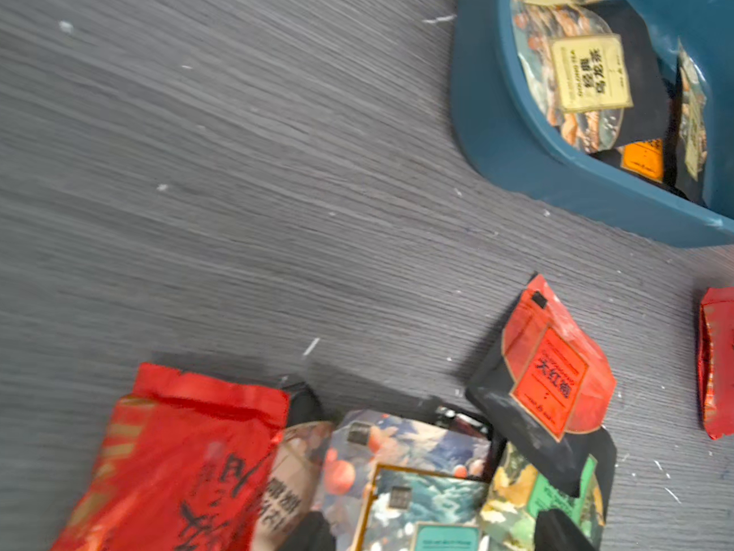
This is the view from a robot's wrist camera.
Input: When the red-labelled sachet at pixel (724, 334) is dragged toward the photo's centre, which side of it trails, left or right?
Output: right
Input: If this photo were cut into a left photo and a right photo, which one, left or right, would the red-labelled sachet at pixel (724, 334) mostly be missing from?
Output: left
